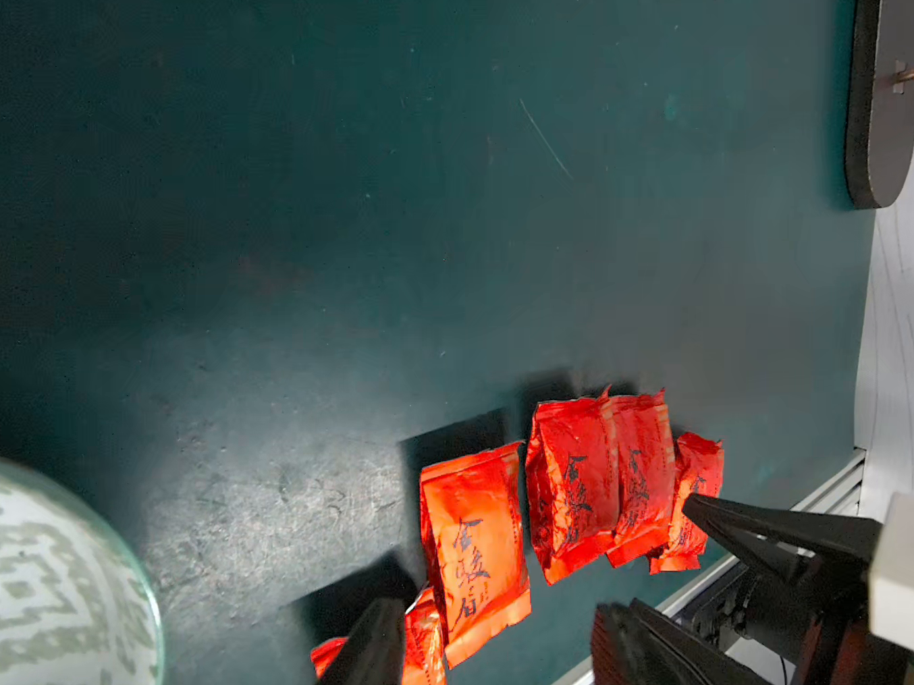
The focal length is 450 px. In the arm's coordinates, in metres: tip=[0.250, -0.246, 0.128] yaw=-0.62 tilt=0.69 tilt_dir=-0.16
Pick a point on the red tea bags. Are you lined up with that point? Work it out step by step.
Red tea bags: pixel (473, 536)
Going straight down, the gripper lands at: (334, 460)
Offset right in the picture ~ 0.055 m
Offset up in the picture ~ -0.042 m
Picture right, in the arm's axes = (cos(yaw), sin(yaw)) = (cos(-0.62), sin(-0.62)) = (0.814, -0.581)
Picture up, in the arm's axes = (-sin(yaw), cos(yaw)) = (0.581, 0.814)
Move = offset right * picture right + offset up * picture up = 0.055 * (0.814, -0.581) + (-0.042) * (0.581, 0.814) = (0.020, -0.066) m
Goal = tip + move = (0.250, -0.246) + (0.020, -0.066) = (0.270, -0.312) m
Length of the move = sqrt(0.020**2 + (-0.066)**2) = 0.069 m
Lined up (within 0.02 m)? 0.069 >= 0.02, so no
